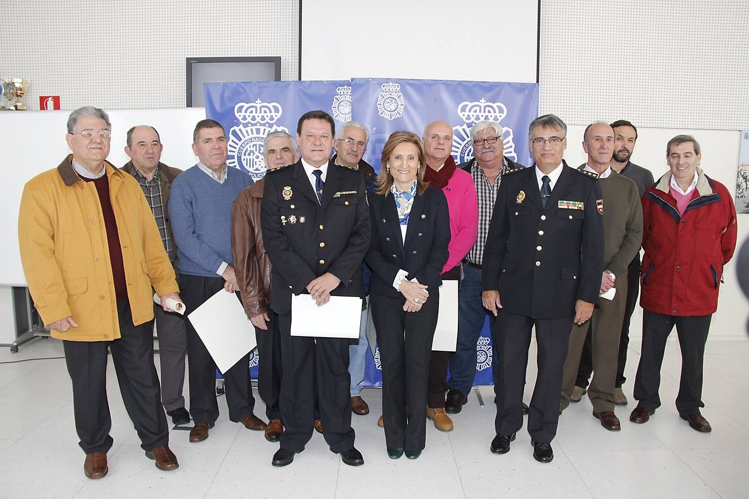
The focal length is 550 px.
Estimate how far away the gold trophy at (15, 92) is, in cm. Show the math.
Endpoints: (14, 78), (14, 110)
True span ≈ 30.9 cm
Span in the image = 110 − 78 = 32 px
Distance = focal length × true span ÷ span in the image = 550 × 30.9 ÷ 32 = 531.1 cm
